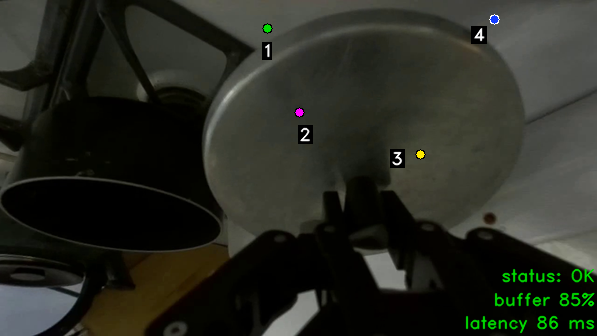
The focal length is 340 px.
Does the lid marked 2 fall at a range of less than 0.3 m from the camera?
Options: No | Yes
Yes

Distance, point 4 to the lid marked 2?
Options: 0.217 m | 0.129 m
0.217 m

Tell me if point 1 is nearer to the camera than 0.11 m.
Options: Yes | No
No

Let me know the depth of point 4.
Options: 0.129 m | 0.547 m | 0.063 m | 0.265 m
0.265 m

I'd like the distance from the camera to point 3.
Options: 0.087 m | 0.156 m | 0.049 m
0.156 m

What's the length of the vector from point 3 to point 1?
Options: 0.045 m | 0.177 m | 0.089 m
0.177 m

